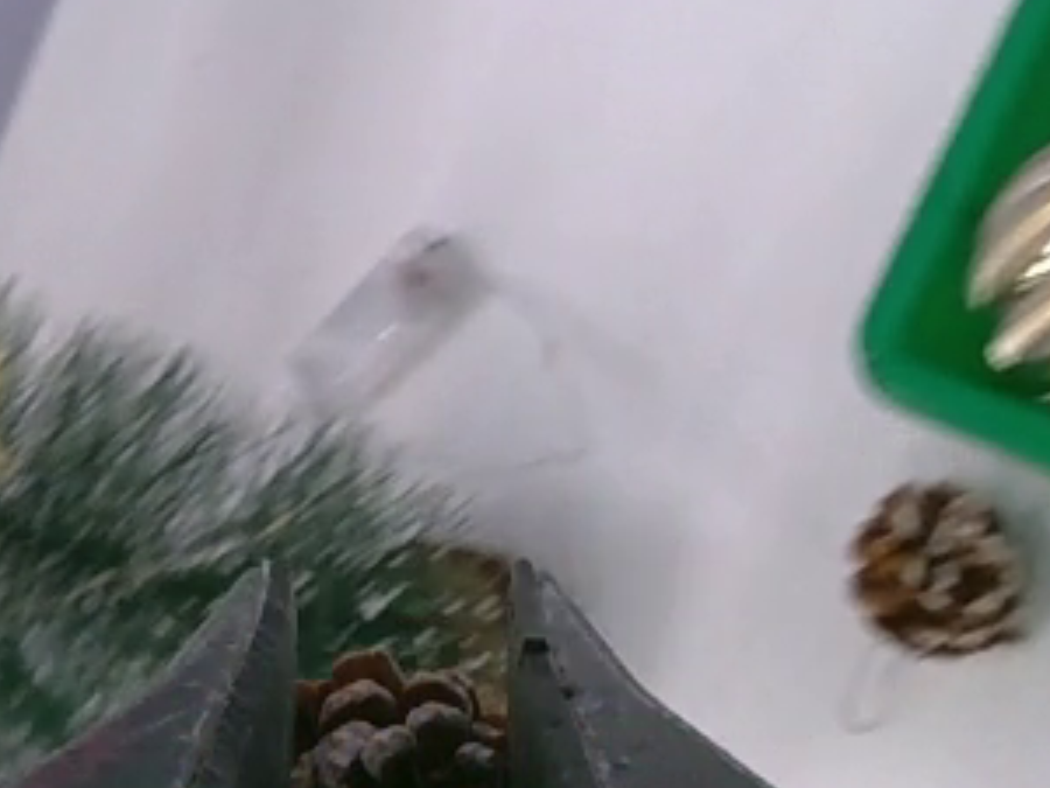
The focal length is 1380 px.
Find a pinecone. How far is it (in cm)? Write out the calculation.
Position in the image: (939, 565)
Edge pixels: (936, 485), (936, 656)
Size in pixels = 656 - 485 = 171 px
Actual size ~ 4.3 cm
Depth = focal length * actual size / size in pixels = 1380 * 4.3 / 171 = 34.7 cm
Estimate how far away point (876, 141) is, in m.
0.411
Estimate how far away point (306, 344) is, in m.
0.558
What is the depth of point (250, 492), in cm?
35.9
